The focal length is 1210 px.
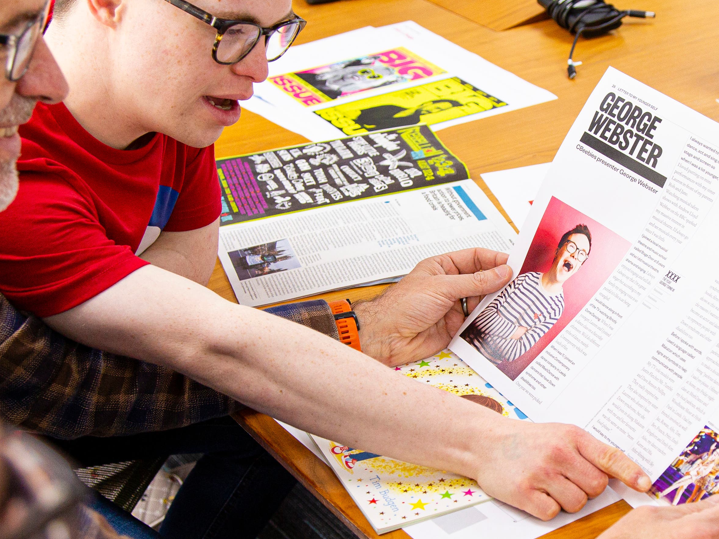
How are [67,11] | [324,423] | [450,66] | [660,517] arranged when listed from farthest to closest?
[450,66] > [67,11] > [324,423] > [660,517]

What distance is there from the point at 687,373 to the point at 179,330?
1.64ft

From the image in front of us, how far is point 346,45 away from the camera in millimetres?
2132

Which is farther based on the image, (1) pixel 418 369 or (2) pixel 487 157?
(2) pixel 487 157

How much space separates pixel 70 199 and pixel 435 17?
1.07 meters

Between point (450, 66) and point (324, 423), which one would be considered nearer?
point (324, 423)

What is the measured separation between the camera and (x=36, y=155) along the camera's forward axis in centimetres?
134

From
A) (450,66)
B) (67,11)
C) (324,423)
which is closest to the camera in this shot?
(324,423)

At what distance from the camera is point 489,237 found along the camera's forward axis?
4.73 feet

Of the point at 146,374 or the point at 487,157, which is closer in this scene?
the point at 146,374

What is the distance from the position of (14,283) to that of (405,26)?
1.09 meters

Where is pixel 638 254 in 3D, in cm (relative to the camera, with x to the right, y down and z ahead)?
(27, -2, 116)

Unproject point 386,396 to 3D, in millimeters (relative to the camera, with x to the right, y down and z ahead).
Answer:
(26, 117, 1125)

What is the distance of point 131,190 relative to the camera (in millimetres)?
1475

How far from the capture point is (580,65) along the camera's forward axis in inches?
75.0

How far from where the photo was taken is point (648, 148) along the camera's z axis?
1189mm

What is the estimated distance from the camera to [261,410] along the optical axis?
1.22 meters

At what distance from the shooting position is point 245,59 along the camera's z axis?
142 cm

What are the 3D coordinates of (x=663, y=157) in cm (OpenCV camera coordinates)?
(30, -11, 117)

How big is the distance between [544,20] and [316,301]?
972 millimetres

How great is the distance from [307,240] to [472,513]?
563 mm

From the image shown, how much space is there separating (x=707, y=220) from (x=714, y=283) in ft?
0.23

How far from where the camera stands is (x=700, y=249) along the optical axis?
110 centimetres
